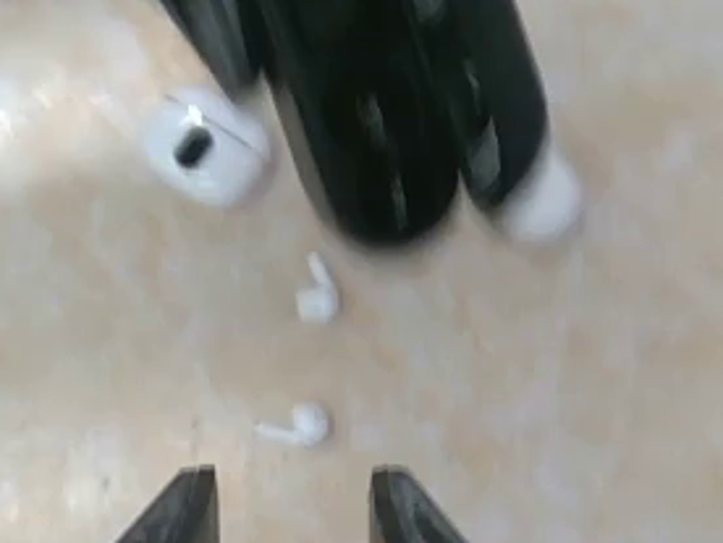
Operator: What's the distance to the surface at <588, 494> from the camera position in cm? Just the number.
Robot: 47.9
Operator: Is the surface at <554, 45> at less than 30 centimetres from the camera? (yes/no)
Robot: no
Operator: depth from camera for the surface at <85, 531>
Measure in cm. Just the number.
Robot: 46.6
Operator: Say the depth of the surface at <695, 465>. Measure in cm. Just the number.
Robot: 48.5
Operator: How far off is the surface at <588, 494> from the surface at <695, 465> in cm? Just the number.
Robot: 4.8
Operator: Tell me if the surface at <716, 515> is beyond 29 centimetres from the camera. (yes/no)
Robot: yes
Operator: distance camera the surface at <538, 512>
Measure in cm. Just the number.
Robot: 47.7
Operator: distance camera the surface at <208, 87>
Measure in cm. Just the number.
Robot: 49.1
